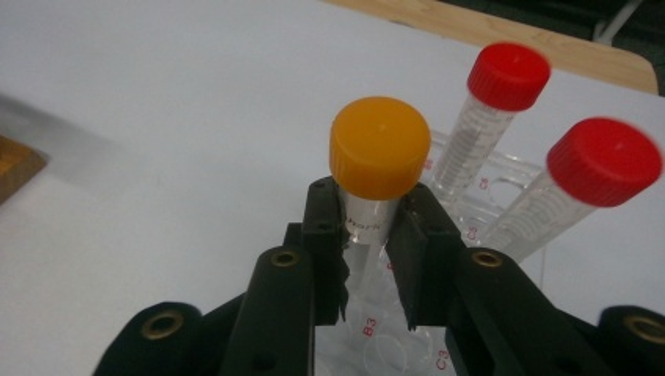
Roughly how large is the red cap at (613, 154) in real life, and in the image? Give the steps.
Physical span ≈ 2.1 cm
Edges: (573, 195), (637, 130)
Apparent span = sqrt((637 - 573)^2 + (195 - 130)^2) = 91 px
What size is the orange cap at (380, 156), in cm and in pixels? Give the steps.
Physical span ≈ 1.8 cm
Edges: (380, 97), (380, 199)
Apparent span = 199 - 97 = 102 px
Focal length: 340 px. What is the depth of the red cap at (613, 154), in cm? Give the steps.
Depth = focal length * physical span / apparent span = 340 * 2.1 / 91 = 7.8 cm
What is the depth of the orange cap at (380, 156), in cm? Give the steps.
Depth = focal length * physical span / apparent span = 340 * 1.8 / 102 = 6.0 cm
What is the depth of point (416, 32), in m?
0.323
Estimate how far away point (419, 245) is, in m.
0.074
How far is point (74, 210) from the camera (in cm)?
20.7
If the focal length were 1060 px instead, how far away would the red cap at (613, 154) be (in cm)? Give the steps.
Depth = focal length * physical span / apparent span = 1060 * 2.1 / 91 = 24.5 cm
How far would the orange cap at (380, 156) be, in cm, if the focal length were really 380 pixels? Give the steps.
Depth = focal length * physical span / apparent span = 380 * 1.8 / 102 = 6.7 cm
